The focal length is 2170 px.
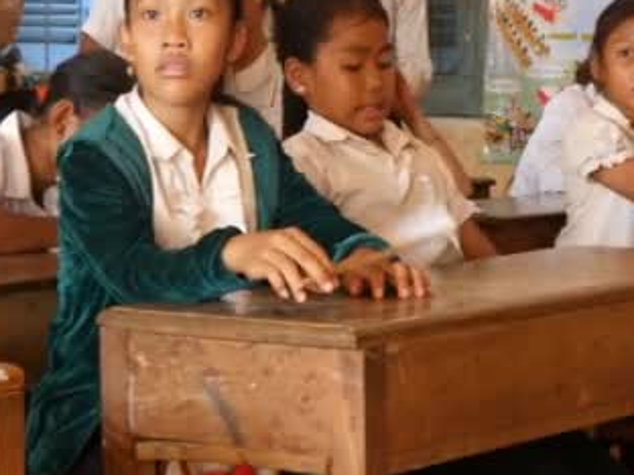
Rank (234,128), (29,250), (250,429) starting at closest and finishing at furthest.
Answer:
1. (250,429)
2. (234,128)
3. (29,250)

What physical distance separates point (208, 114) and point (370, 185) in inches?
20.1

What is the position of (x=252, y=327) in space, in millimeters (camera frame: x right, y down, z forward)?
(-70, 100, 2393)

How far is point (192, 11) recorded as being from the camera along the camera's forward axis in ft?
9.17

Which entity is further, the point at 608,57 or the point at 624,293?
the point at 608,57

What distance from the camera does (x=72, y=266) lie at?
2.75 metres

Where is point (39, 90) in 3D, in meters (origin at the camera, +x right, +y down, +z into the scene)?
(-0.49, -0.26, 3.86)

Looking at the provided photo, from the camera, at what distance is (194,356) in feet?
8.03

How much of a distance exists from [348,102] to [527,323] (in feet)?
2.75

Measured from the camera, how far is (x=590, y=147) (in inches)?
151

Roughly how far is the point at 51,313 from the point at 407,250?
21.6 inches

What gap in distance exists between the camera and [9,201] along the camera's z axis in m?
3.71

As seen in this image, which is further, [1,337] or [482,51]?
[482,51]

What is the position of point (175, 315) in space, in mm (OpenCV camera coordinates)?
(-159, 88, 2452)

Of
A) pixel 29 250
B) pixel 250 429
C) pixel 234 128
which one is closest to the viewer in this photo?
pixel 250 429

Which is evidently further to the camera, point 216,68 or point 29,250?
point 29,250

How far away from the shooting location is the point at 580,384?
2687mm

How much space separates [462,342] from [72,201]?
529 mm

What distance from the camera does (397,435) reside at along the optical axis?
240 cm

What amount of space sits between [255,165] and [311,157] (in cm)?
43

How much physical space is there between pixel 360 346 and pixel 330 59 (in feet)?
3.65

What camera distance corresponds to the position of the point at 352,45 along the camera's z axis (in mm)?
3360

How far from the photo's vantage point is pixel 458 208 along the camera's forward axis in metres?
3.44
